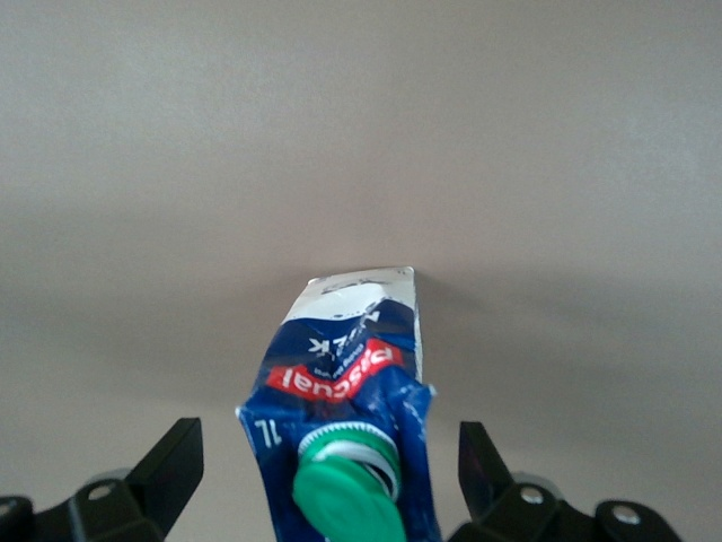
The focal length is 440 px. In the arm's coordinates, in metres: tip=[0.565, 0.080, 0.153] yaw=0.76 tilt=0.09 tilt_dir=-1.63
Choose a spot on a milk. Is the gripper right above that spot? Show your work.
Milk: pixel (344, 384)
Where the gripper would land: (335, 431)
Gap right in the picture: about 0.006 m
Gap up in the picture: about 0.026 m
Picture right, in the arm's axes = (cos(yaw), sin(yaw)) = (cos(0.76), sin(0.76)) = (0.725, 0.689)
Picture up, in the arm's axes = (-sin(yaw), cos(yaw)) = (-0.689, 0.725)
Move = gap right * picture right + gap up * picture up = 0.006 * (0.725, 0.689) + 0.026 * (-0.689, 0.725) = (-0.014, 0.023) m
Goal = tip + move = (0.565, 0.080) + (-0.014, 0.023) = (0.551, 0.103) m
Distance to move = sqrt((-0.014)^2 + 0.023^2) = 0.027 m
Lined up (within 0.02 m)? 0.027 >= 0.02, so no
